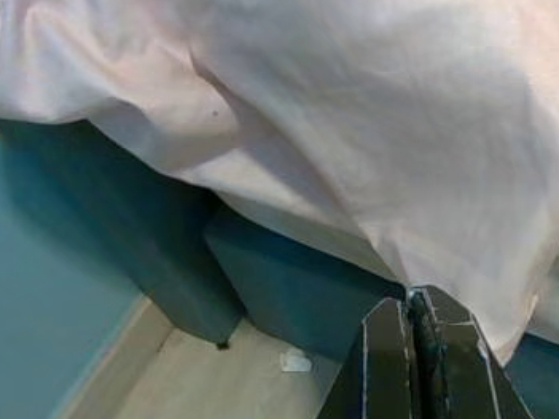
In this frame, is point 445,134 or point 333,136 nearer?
point 445,134

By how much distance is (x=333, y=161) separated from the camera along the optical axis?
1.033 ft

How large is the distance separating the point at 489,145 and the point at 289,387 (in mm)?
548

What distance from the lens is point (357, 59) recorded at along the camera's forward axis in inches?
10.70

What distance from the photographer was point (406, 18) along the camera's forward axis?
9.85 inches

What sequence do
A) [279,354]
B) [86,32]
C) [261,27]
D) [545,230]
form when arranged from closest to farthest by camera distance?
[545,230] < [261,27] < [86,32] < [279,354]

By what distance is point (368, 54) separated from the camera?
26.7 cm

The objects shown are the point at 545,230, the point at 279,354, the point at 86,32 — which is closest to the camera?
the point at 545,230

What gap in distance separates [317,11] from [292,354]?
0.537 meters

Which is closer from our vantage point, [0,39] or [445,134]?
[445,134]

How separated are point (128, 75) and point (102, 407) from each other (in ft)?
1.697

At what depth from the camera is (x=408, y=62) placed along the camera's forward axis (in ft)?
0.836

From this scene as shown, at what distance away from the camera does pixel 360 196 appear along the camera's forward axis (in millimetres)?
313

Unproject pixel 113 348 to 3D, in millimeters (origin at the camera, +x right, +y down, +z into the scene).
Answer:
(-185, 158, 761)

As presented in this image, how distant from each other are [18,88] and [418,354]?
323 millimetres

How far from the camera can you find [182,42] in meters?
0.344

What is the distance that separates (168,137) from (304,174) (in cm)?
7.6

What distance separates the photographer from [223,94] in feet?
1.154

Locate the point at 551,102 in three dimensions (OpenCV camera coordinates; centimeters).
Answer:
(9.7, -3.8, 22.5)

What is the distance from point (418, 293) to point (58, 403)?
697 millimetres

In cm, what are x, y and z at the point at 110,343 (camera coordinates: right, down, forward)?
(-18.8, 15.2, 75.9)

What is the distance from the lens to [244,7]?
1.003 ft

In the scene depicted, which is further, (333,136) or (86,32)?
(86,32)
